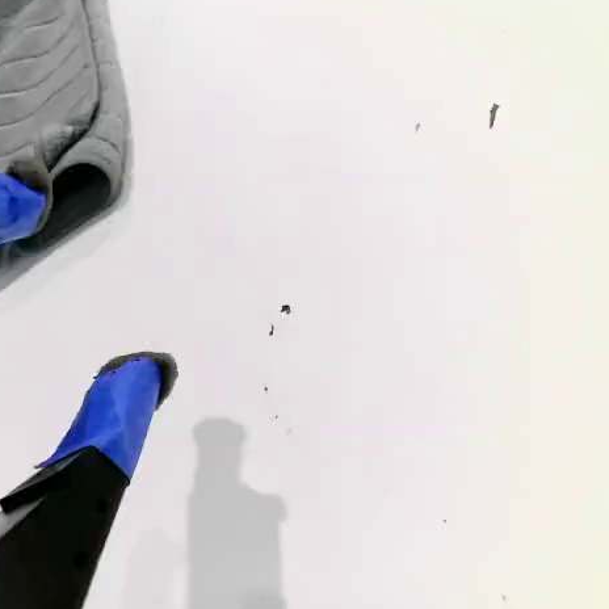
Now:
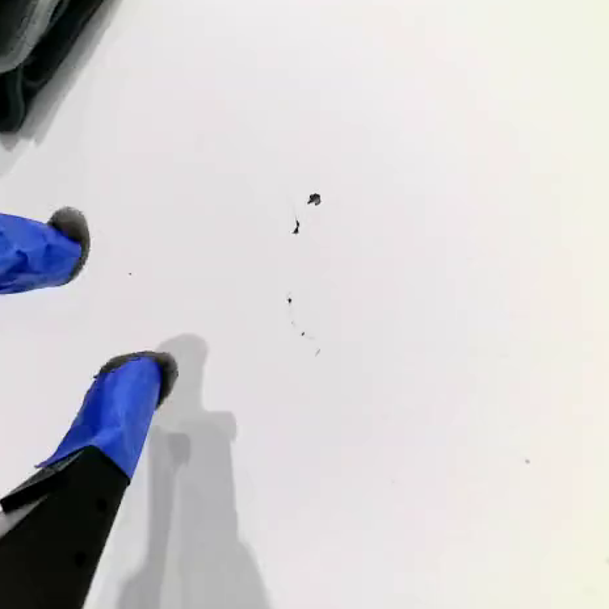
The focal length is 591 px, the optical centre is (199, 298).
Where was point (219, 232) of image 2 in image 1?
[207, 329]
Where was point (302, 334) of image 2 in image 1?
[276, 416]
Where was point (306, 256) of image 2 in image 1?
[280, 355]
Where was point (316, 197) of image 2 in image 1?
[287, 307]
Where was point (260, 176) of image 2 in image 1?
[242, 284]
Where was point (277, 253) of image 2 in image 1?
[256, 351]
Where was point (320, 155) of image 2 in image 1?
[292, 272]
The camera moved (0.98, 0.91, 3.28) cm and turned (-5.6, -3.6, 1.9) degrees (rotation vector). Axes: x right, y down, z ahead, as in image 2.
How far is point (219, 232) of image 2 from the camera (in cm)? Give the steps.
Same point in image 1: (207, 329)
Lens distortion: small
With the camera's turn undone = (207, 329) rotated by (5.6, 3.6, -1.9) degrees = (244, 270)
Shift in y = 270 - 232 = 38 px
Pixels from centre = 270 - 298 = -28 px
Depth = (focal length * move down - pixels from centre * move ahead) / shift = (591 * 0.91 - (-28) * 3.28) / 38 = (537.81 - (-91.84)) / 38 = 629.65 / 38 = 16.6 cm
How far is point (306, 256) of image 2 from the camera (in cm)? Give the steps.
Same point in image 1: (280, 355)
Lens distortion: small
With the camera's turn undone = (280, 355) rotated by (5.6, 3.6, -1.9) degrees = (319, 294)
Shift in y = 294 - 256 = 38 px
Pixels from centre = 294 - 298 = -4 px
Depth = (focal length * move down - pixels from centre * move ahead) / shift = (591 * 0.91 - (-4) * 3.28) / 38 = (537.81 - (-13.12)) / 38 = 550.93 / 38 = 14.5 cm
